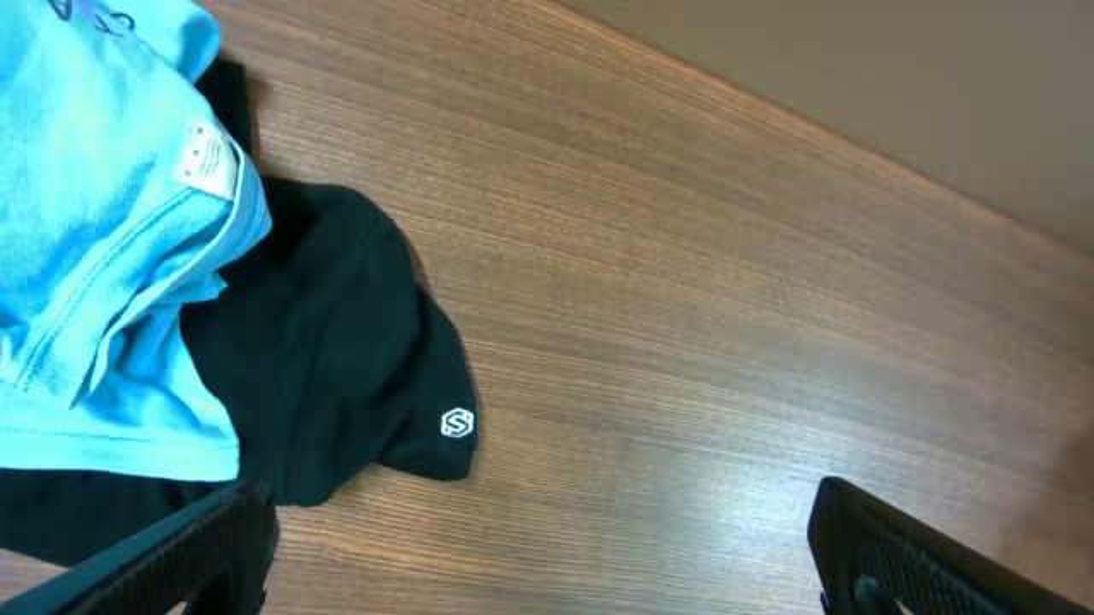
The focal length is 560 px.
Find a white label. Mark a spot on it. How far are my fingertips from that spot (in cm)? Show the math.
Where the fingertips would meet: at (541, 505), depth ≈ 9.5 cm
White label: at (207, 168), depth ≈ 22.4 cm
Forward = object depth - fingertip depth = 22.4 - 9.5 = 12.9 cm
Right of the fingertips ≈ -13.7 cm
Down from the fingertips ≈ -9.1 cm
Total distance = √(forward² + right² + down²) = √(12.9² + (-13.7)² + (-9.1)²) = 20.9 cm
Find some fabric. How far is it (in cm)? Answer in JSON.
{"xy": [134, 205], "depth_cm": 21.8}
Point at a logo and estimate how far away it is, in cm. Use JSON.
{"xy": [457, 419], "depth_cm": 31.3}
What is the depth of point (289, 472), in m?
0.264
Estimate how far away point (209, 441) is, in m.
0.250
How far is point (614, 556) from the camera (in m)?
0.353
